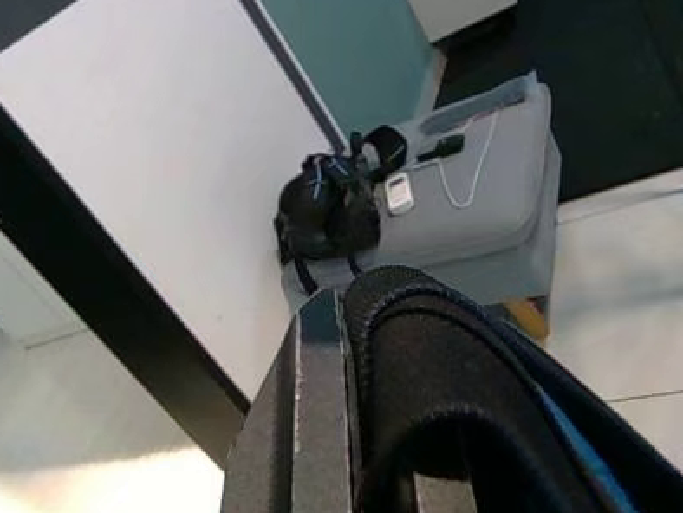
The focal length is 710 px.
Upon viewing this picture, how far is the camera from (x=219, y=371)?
1.125 meters

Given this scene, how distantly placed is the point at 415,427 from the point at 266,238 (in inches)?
49.17

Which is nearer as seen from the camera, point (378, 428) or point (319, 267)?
point (378, 428)

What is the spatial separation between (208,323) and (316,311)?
106.8 cm

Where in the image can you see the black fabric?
(486, 413)

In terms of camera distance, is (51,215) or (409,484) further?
(51,215)

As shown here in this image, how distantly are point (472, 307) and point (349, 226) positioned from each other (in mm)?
1118

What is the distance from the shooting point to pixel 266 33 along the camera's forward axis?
1488 mm

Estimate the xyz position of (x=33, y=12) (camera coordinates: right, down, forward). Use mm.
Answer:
(-450, -356, 983)

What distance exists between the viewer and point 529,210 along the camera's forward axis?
1.145m

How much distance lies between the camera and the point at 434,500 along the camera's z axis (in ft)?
0.216

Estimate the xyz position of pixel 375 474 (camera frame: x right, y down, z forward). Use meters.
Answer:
(0.003, 0.021, 0.069)

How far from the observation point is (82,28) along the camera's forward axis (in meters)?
1.049

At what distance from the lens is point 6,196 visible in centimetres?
96.3

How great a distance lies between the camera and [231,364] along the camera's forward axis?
1.152 meters

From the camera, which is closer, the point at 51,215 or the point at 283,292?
the point at 51,215

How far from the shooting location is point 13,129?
909 mm
